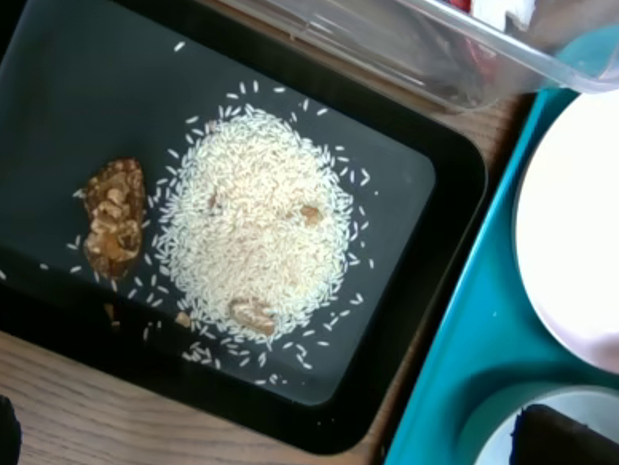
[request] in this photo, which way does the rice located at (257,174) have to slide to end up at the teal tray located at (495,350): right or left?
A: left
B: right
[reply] B
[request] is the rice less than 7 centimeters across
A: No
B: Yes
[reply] A
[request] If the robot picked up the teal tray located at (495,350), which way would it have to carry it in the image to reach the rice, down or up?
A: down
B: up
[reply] B
